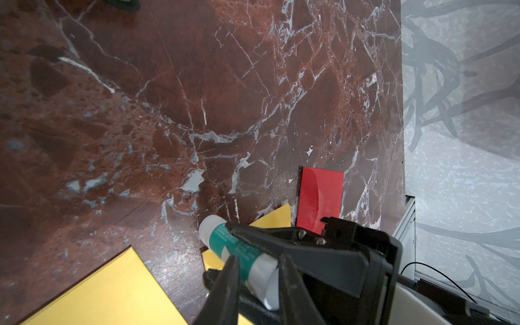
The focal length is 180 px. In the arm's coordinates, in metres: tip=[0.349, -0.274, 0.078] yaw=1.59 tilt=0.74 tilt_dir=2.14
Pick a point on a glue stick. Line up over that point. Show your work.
Glue stick: pixel (224, 242)
Spot straight below the gripper: (248, 255)
Error right in the image ≈ 0.000 m
Error up in the image ≈ -0.005 m (measured parallel to the ground, though from here the point appears above the landing spot)
Image right, in the arm's axes = (cos(yaw), sin(yaw)) = (cos(1.59), sin(1.59)) = (-0.019, 1.000)
Image up, in the arm's axes = (-sin(yaw), cos(yaw)) = (-1.000, -0.019)
Move = error right · image right + error up · image up = 0.000 · (-0.019, 1.000) + (-0.005) · (-1.000, -0.019) = (0.005, 0.000) m
Goal = tip + move = (0.349, -0.274) + (0.005, 0.000) = (0.354, -0.274) m
Distance to move = √(0.005² + 0.000²) = 0.005 m
Lined up to begin with (within 0.02 m)? 0.005 < 0.02, so yes
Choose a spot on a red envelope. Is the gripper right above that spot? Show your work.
Red envelope: pixel (321, 193)
Spot straight below the gripper: (248, 255)
Error right in the image ≈ 0.174 m
Error up in the image ≈ -0.011 m (measured parallel to the ground, though from here the point appears above the landing spot)
Image right, in the arm's axes = (cos(yaw), sin(yaw)) = (cos(1.59), sin(1.59)) = (-0.019, 1.000)
Image up, in the arm's axes = (-sin(yaw), cos(yaw)) = (-1.000, -0.019)
Move = error right · image right + error up · image up = 0.174 · (-0.019, 1.000) + (-0.011) · (-1.000, -0.019) = (0.008, 0.174) m
Goal = tip + move = (0.349, -0.274) + (0.008, 0.174) = (0.357, -0.100) m
Distance to move = √(0.008² + 0.174²) = 0.174 m
Lined up (within 0.02 m)? 0.174 ≥ 0.02, so no
